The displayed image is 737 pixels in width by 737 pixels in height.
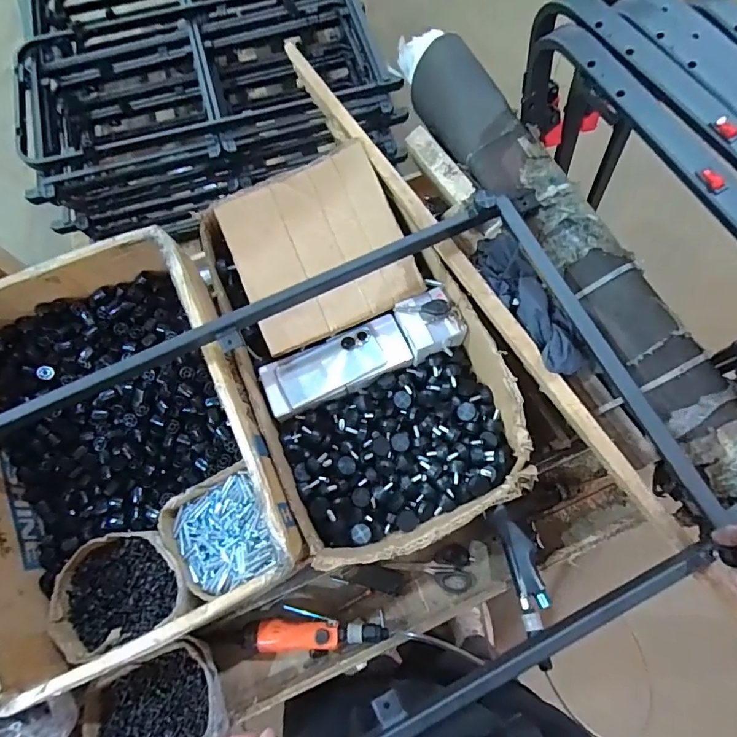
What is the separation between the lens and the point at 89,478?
2.260 ft

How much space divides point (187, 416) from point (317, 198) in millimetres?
389

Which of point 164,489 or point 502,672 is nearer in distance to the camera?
point 502,672

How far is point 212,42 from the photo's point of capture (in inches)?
58.90

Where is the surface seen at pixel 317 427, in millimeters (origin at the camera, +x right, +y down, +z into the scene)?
(-77, 88, 690)

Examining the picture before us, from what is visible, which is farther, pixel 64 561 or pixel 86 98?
pixel 86 98

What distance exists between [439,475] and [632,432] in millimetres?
254

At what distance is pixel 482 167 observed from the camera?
686 millimetres

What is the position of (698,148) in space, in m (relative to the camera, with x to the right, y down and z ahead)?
(0.323, -0.216, 0.451)

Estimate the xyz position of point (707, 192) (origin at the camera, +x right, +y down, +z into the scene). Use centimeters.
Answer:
(32.6, -16.9, 44.3)

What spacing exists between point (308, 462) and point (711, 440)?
0.51 m

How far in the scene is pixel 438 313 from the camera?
26.65 inches

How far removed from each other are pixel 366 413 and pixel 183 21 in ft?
4.92

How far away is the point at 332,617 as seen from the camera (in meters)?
0.69

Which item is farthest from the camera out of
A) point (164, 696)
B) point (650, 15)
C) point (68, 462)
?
point (68, 462)

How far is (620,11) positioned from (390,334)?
47.2 cm

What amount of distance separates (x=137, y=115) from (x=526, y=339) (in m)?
1.73

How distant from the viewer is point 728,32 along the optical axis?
50.0 cm

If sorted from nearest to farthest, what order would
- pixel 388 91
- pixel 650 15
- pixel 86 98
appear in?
pixel 650 15
pixel 388 91
pixel 86 98

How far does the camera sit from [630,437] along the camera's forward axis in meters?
0.58

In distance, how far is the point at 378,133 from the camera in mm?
1493

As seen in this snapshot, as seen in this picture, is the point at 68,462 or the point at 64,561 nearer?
the point at 64,561

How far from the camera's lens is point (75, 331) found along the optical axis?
684 mm
